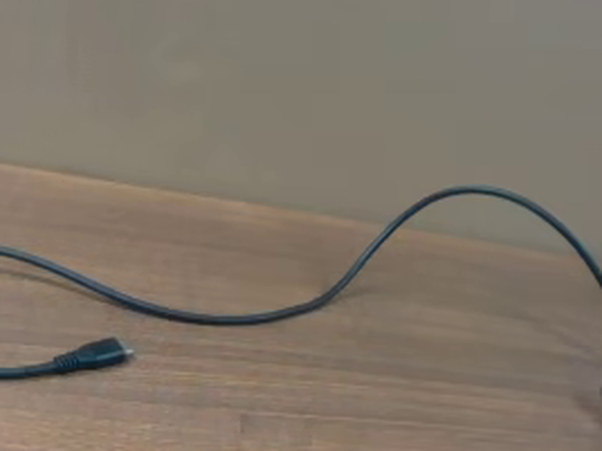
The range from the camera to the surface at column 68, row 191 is 563 mm.
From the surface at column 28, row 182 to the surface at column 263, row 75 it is 206 mm.
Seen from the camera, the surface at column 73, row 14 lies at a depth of 549 mm.
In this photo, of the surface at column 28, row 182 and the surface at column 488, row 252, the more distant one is the surface at column 488, row 252.
